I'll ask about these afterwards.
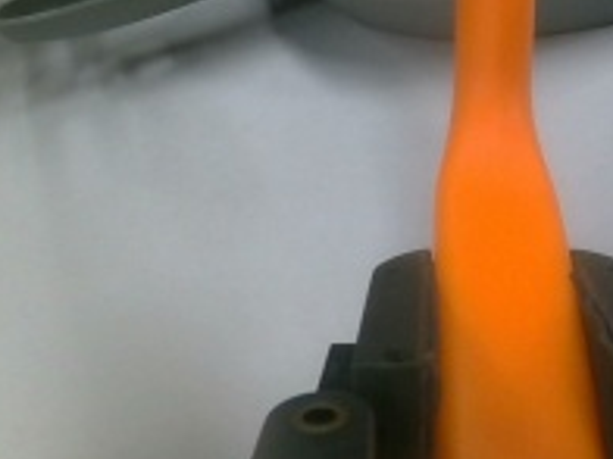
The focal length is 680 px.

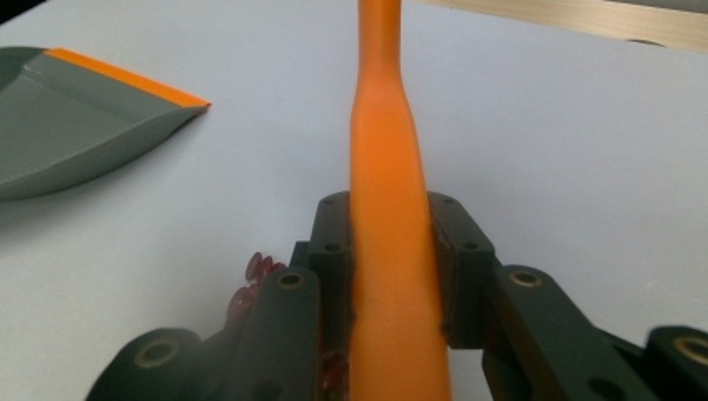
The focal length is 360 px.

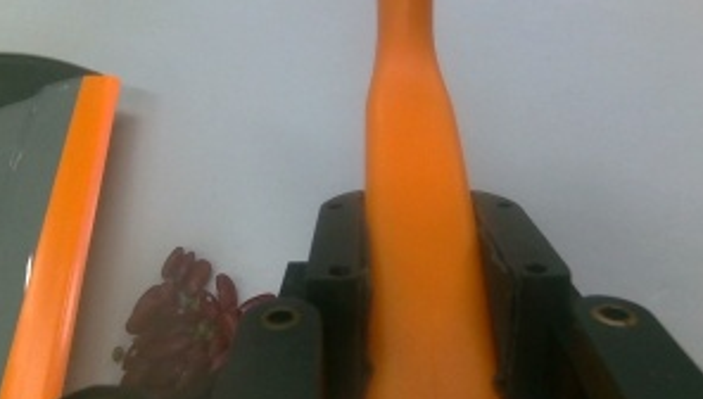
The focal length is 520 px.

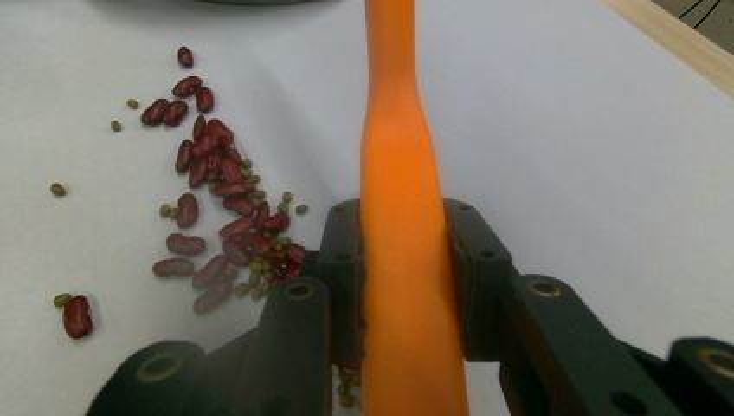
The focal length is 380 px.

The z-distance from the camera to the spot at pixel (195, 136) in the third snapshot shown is 10.2 inches.
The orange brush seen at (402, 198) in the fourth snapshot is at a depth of 3.3 inches.
